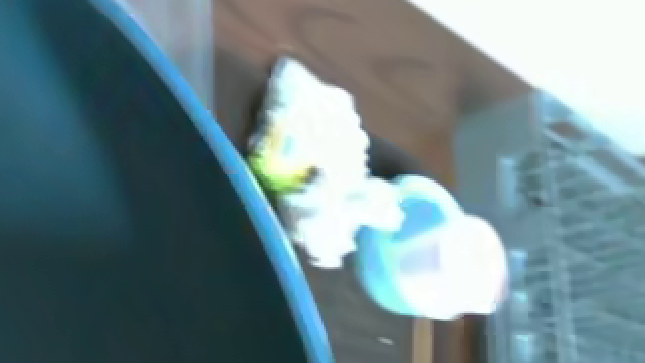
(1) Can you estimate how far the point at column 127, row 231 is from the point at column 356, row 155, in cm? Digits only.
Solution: 40.9
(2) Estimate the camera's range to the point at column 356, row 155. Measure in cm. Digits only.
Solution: 52.1
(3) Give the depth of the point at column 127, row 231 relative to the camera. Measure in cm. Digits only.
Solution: 11.8
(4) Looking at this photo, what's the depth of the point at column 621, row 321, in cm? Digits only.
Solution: 75.4
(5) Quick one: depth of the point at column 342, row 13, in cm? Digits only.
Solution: 62.5
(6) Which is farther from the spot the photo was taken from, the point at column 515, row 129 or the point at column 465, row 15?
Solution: point at column 465, row 15
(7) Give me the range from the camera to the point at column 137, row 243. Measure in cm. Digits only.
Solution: 11.7
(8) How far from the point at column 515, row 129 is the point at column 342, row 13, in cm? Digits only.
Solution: 20.2
